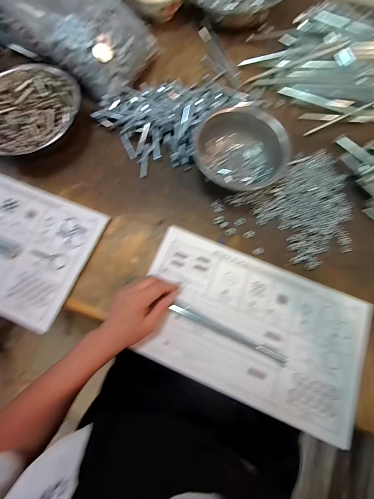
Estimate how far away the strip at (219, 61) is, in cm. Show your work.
Edge pixels: (199, 29), (238, 87)
Actual size ≈ 17.6 cm
Size in pixels = √((238 - 199)² + (87 - 29)²) = 70 px
Focal length ≈ 230 px
Depth = focal length · actual size / size in pixels = 230 · 17.6 / 70 = 57.8 cm
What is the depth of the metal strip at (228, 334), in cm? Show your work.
Edge pixels: (171, 304), (285, 360)
Actual size ≈ 21.2 cm
Size in pixels = √((285 - 171)² + (360 - 304)²) = 127 px
Depth = focal length · actual size / size in pixels = 230 · 21.2 / 127 = 38.4 cm
